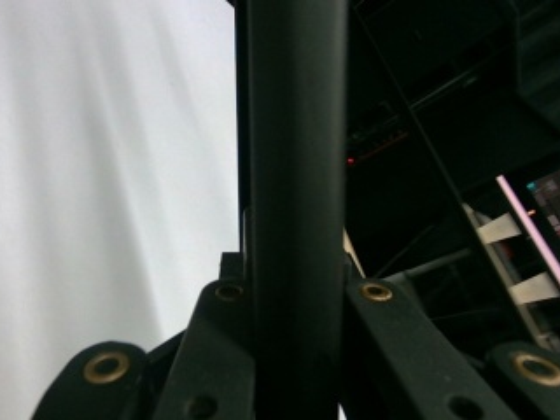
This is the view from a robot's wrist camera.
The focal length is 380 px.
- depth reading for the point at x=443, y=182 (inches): 43.4
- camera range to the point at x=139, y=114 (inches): 10.4
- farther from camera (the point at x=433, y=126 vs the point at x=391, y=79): point at x=433, y=126
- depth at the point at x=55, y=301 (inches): 6.2
